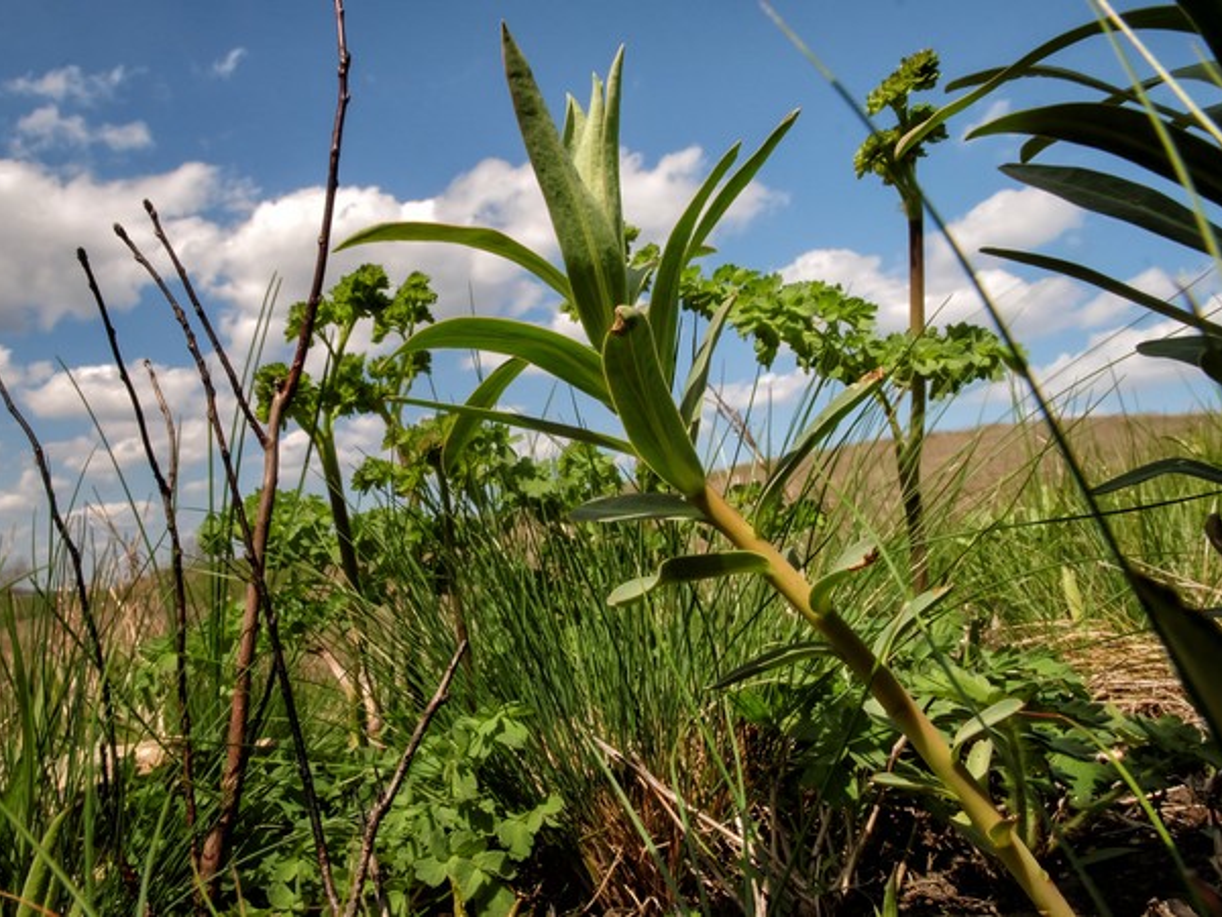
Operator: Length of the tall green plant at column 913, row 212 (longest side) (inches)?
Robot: 11.5in
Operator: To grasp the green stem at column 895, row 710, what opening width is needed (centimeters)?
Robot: 0.8cm
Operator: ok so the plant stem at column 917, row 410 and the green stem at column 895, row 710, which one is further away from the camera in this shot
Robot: The plant stem
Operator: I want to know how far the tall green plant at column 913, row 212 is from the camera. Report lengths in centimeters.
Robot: 69.3cm
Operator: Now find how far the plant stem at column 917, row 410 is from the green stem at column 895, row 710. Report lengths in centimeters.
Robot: 36.5cm
